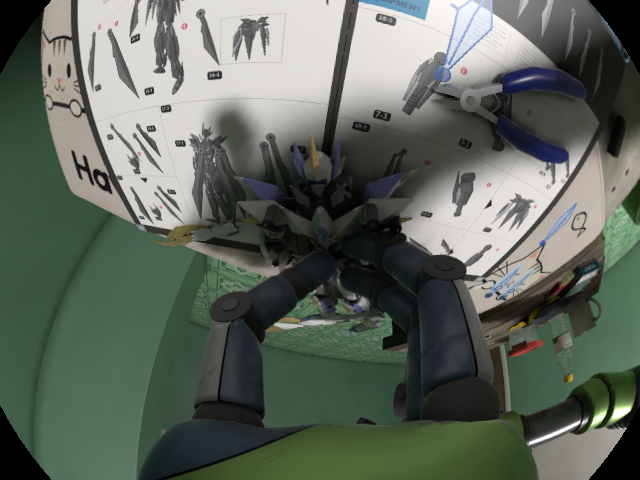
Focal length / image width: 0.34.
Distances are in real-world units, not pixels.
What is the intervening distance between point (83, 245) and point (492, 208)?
2.900ft

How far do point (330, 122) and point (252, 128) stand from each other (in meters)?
0.04

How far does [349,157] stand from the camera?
0.11 metres

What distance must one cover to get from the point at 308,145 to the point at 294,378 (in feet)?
7.50

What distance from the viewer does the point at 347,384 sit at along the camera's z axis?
202.9 centimetres

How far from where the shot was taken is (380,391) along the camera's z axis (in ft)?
6.91

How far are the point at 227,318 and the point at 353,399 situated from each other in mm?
2584

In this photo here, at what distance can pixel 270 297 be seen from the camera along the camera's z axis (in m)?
0.09

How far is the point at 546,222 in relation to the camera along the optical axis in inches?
4.69

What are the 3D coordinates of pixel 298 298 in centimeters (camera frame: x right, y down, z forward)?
(-1.0, 2.8, 10.2)

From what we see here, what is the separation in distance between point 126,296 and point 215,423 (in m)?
0.66

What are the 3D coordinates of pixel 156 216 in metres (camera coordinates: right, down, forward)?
(-0.151, -0.022, 0.160)

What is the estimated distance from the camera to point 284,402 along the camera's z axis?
5.483ft

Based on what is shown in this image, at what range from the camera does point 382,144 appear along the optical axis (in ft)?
0.33

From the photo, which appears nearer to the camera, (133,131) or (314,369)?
(133,131)

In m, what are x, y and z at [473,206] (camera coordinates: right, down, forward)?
(0.104, -0.023, 0.121)

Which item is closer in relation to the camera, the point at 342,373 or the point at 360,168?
the point at 360,168

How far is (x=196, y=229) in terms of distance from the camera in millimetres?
164

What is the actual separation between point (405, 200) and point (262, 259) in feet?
0.47

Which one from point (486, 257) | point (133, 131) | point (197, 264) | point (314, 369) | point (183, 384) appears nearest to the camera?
point (133, 131)

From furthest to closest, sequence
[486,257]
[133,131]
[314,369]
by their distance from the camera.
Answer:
[314,369], [486,257], [133,131]

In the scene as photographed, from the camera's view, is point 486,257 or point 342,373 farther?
point 342,373

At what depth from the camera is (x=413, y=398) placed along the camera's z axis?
5.1 cm
